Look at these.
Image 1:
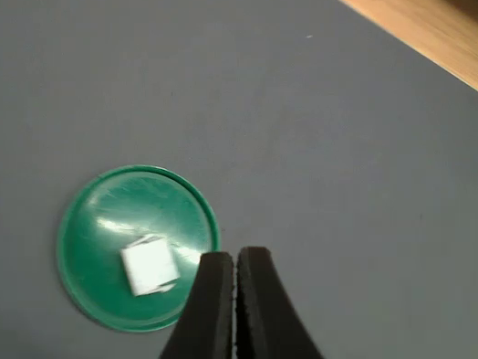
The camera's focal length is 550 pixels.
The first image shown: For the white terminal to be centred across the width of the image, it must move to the right.
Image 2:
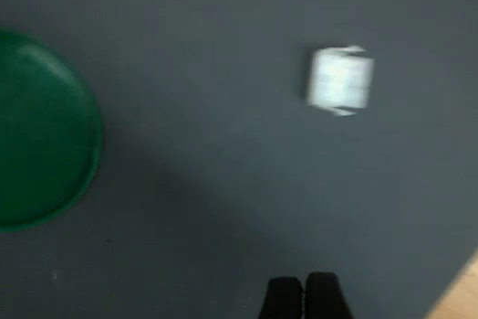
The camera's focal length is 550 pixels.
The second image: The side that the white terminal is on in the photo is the right.
